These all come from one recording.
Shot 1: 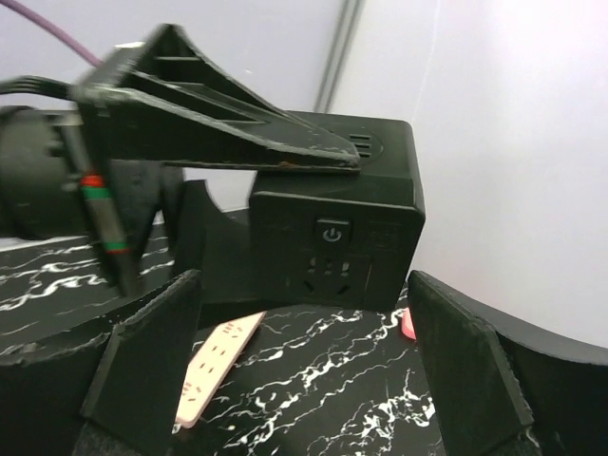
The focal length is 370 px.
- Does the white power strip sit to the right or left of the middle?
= left
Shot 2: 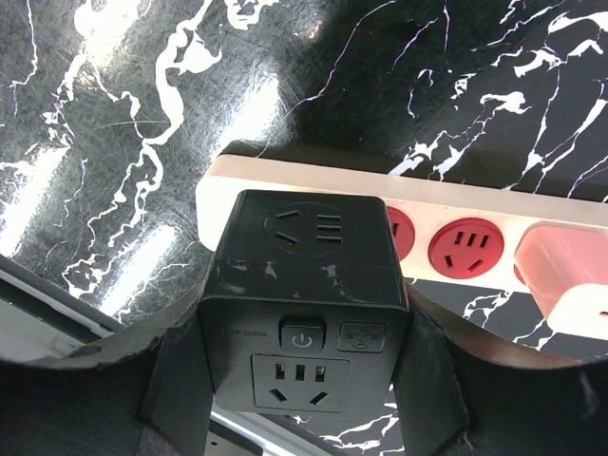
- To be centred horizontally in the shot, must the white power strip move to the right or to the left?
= left
